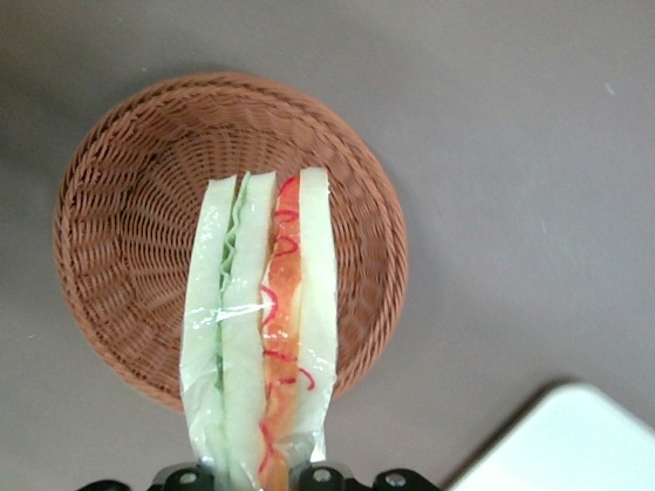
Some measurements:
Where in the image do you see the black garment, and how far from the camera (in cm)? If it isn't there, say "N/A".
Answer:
N/A
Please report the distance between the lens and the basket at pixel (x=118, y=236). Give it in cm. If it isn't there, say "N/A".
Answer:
about 41 cm
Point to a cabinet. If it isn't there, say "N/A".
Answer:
N/A
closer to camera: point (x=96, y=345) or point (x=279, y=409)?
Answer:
point (x=279, y=409)
